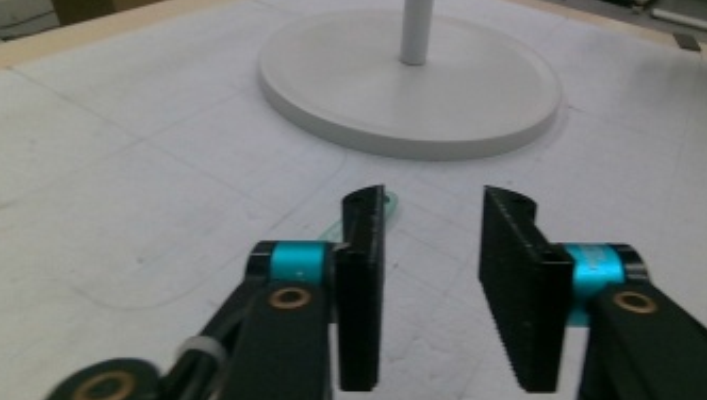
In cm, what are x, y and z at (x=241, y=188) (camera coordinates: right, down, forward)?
(-5.3, -0.6, 22.8)

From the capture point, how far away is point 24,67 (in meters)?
0.310

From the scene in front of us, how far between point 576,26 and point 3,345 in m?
0.485

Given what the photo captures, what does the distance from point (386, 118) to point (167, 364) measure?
16.8cm

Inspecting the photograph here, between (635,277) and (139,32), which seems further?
(139,32)

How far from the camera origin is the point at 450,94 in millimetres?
290

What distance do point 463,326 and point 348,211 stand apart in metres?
0.098

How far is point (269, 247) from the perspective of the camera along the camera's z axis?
0.085m

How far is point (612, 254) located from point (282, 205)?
6.40 inches

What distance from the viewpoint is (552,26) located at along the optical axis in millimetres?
432

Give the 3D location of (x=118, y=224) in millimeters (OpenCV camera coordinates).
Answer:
(-101, 11, 206)

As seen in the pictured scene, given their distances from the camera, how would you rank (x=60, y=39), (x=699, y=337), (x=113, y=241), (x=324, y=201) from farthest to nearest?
(x=60, y=39), (x=324, y=201), (x=113, y=241), (x=699, y=337)

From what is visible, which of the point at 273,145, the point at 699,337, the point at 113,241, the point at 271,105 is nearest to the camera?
the point at 699,337

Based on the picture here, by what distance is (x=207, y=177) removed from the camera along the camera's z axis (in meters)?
0.233

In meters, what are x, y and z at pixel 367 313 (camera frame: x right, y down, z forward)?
(0.003, 0.020, 0.079)

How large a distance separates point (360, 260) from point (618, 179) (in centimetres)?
22.7

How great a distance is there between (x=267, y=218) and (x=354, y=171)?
0.055m

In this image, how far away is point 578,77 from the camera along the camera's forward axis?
34.7cm

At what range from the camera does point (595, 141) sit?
0.912 feet

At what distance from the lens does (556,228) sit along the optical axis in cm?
21.5

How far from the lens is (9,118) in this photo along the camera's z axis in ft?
0.869

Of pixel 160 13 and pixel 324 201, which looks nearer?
pixel 324 201

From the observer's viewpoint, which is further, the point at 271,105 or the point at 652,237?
the point at 271,105
